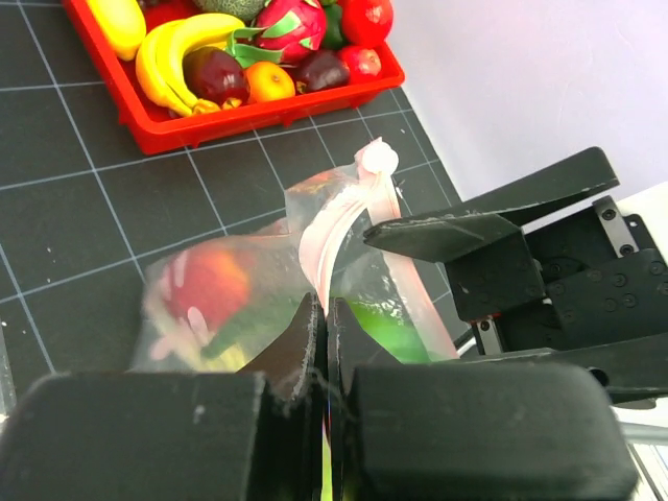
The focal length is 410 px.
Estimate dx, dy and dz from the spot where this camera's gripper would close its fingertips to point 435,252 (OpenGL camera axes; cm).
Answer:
(5.8, 1.9, -7.5)

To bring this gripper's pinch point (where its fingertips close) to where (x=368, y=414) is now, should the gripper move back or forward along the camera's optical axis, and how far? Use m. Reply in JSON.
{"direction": "back", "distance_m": 0.117}

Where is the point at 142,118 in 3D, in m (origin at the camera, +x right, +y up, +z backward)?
(-0.194, 0.135, -0.410)

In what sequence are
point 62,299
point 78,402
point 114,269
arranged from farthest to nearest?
1. point 114,269
2. point 62,299
3. point 78,402

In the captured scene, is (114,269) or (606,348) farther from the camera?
(114,269)

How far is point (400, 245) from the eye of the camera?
0.681 feet

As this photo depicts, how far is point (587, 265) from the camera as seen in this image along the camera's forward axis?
0.21 meters

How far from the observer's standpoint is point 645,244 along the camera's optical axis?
190 millimetres

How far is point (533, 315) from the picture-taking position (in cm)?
22.1

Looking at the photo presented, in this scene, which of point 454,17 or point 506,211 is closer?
point 506,211

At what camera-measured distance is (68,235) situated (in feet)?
1.35

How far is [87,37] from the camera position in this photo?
0.43 meters

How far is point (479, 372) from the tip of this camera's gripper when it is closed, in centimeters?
11.6

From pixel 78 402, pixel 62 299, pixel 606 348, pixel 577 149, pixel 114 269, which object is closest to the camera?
pixel 78 402

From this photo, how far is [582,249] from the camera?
21.0 centimetres

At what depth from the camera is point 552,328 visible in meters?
0.21

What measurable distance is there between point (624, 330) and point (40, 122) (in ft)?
1.77

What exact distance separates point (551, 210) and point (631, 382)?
3.28 inches

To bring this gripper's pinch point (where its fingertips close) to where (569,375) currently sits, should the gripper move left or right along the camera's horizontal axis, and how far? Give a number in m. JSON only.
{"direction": "right", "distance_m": 0.023}

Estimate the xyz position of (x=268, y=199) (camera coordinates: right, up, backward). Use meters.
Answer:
(-0.088, 0.071, -0.548)

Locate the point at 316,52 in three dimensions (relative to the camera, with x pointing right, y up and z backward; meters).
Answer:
(-0.027, 0.291, -0.593)

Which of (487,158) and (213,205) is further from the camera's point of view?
(487,158)

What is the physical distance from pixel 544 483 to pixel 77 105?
556 mm

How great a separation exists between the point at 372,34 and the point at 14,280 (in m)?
0.56

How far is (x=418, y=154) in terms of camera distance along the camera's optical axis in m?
0.74

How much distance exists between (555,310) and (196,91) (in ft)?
1.48
